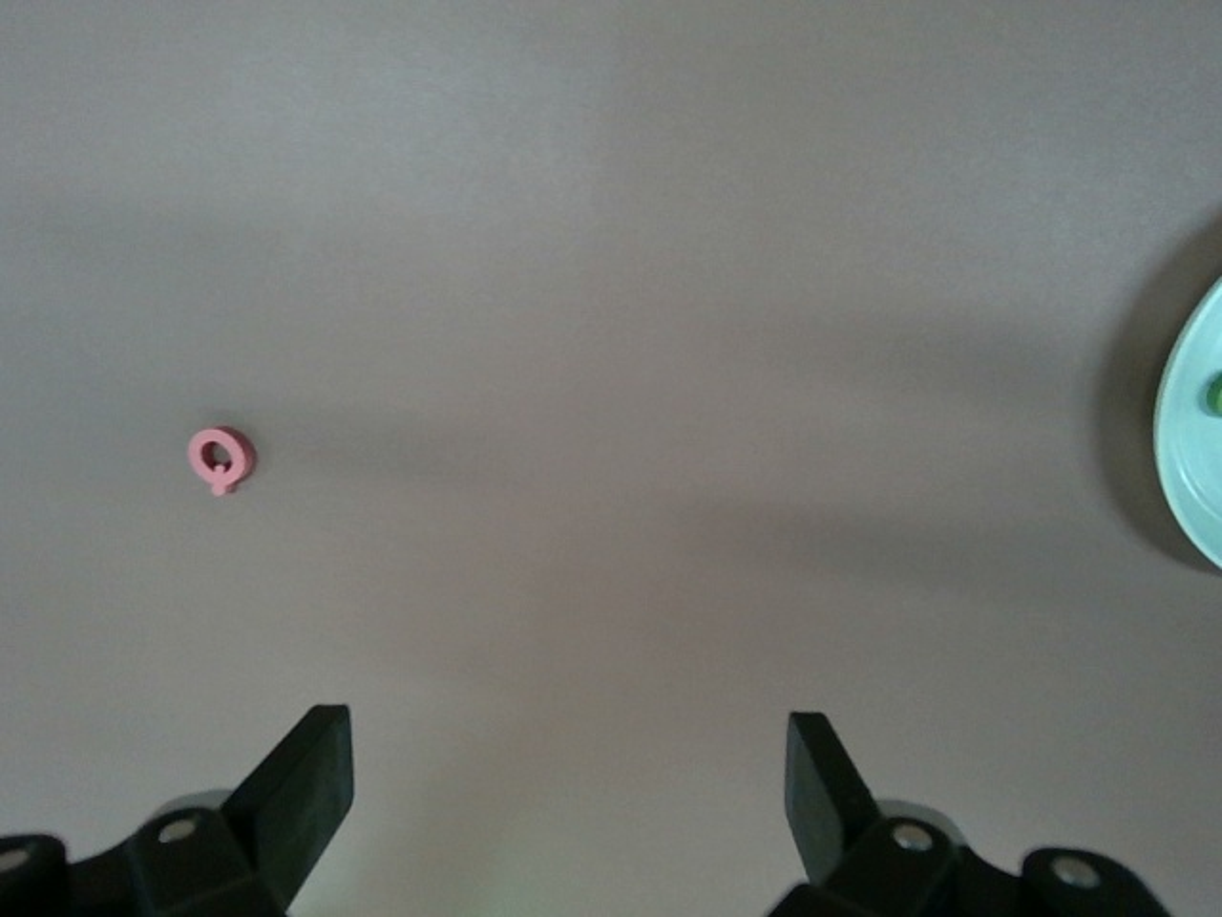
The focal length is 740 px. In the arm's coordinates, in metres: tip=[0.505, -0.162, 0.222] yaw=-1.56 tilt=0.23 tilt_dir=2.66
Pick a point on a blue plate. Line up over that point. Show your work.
Blue plate: at (1190, 392)
Spot straight below the gripper: (644, 460)
Error right in the picture ~ 0.250 m
Error up in the picture ~ 0.039 m
Picture right, in the arm's axes = (cos(yaw), sin(yaw)) = (cos(-1.56), sin(-1.56)) = (0.011, -1.000)
Picture up, in the arm's axes = (-sin(yaw), cos(yaw)) = (1.000, 0.011)
Move = error right * picture right + error up * picture up = 0.250 * (0.011, -1.000) + 0.039 * (1.000, 0.011) = (0.042, -0.250) m
Target = tip + move = (0.505, -0.162) + (0.042, -0.250) = (0.547, -0.412) m
Length of the move = sqrt(0.042**2 + (-0.250)**2) = 0.254 m
Lined up before moving (within 0.02 m)? 0.254 >= 0.02, so no
